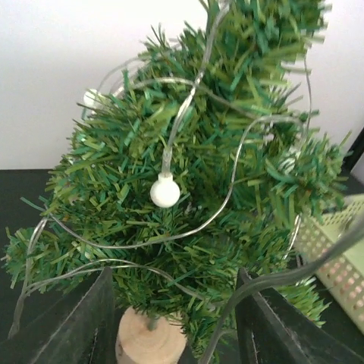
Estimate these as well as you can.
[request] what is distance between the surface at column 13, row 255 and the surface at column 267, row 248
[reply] 14.1 cm
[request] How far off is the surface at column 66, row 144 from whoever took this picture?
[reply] 60.7 cm
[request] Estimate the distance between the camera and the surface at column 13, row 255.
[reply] 16.7 cm
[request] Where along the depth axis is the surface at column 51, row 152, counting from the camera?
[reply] 60.7 cm
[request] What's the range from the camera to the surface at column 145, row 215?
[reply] 16.8 cm
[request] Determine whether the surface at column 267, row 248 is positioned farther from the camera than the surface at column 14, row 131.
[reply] no
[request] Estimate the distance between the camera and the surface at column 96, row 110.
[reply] 13.2 cm
